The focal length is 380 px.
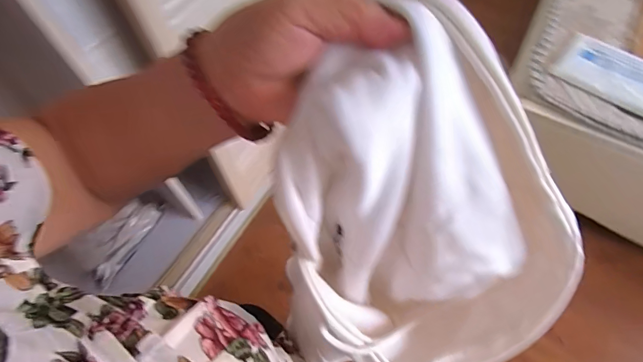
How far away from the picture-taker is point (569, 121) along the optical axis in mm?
1011

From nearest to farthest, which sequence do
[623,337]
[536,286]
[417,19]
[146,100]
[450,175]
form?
[417,19] < [450,175] < [146,100] < [536,286] < [623,337]

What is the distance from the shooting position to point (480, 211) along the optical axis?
222 millimetres

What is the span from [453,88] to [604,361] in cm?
130.7

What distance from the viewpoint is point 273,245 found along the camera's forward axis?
4.174 ft

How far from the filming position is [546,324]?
264 mm

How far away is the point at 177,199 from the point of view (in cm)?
127.5

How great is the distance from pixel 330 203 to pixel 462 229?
0.10m

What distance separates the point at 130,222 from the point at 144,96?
109.1cm

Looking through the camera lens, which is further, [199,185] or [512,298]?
[199,185]

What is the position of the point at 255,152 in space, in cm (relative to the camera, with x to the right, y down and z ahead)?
(-19.5, -8.8, 118.7)

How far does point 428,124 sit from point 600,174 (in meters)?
1.18

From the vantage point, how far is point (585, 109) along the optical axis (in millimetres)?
977

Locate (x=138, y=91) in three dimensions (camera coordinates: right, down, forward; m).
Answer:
(-0.111, -0.055, 0.246)

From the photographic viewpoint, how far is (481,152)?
0.20 meters

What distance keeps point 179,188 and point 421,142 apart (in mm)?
1175

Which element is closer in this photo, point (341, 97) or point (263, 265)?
point (341, 97)

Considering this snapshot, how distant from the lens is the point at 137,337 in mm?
204

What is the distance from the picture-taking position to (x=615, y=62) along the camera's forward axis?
3.317 feet

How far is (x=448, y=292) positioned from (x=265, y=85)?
0.674 feet

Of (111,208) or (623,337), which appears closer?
(111,208)

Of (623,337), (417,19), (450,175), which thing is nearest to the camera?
(417,19)

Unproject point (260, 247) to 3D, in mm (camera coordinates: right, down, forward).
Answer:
(-196, 219, 1289)
